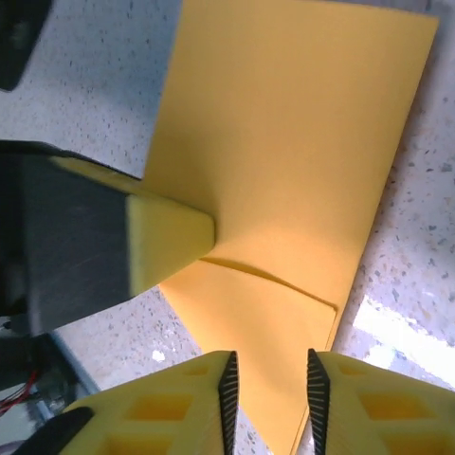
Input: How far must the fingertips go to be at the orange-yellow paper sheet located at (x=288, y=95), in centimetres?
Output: 9.8 centimetres away.
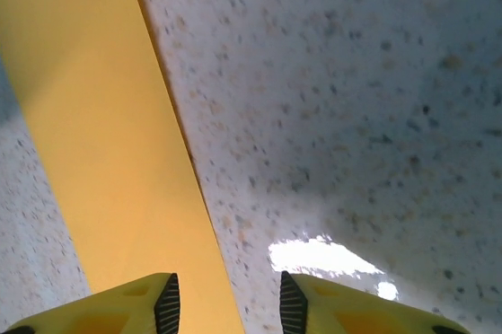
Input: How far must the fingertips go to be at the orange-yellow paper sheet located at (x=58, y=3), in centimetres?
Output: 13.6 centimetres away.
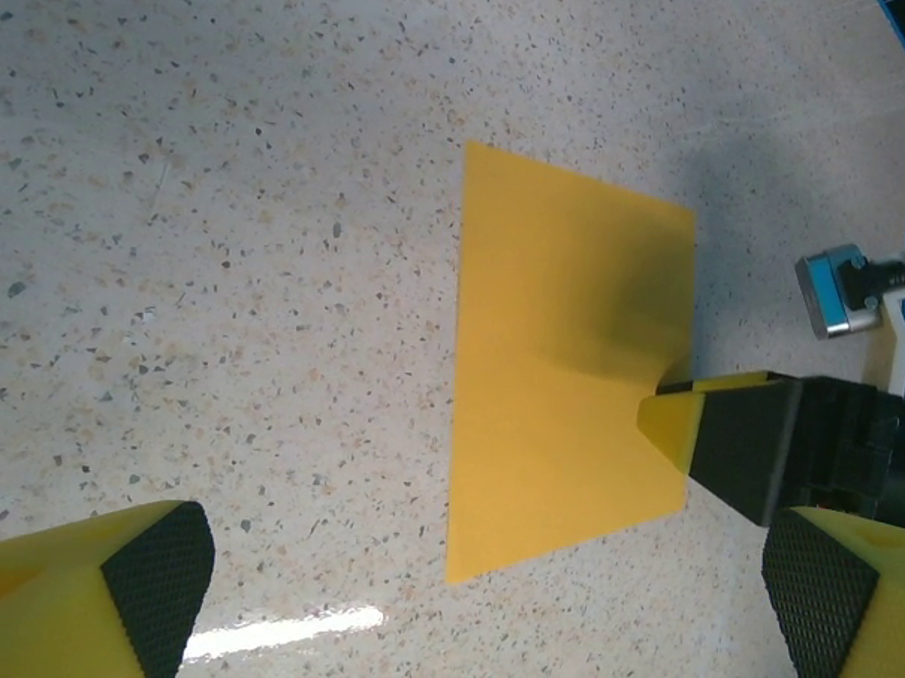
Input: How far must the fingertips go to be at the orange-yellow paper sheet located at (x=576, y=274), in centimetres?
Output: 21.7 centimetres away.
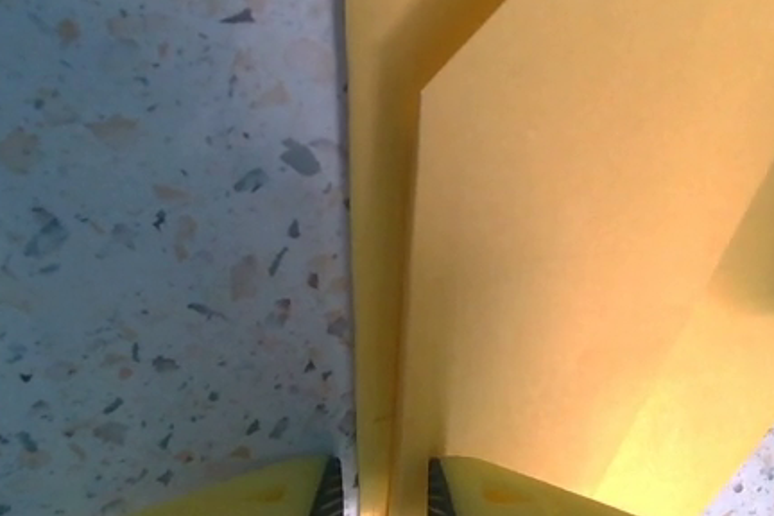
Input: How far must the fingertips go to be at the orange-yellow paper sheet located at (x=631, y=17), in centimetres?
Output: 6.9 centimetres away.
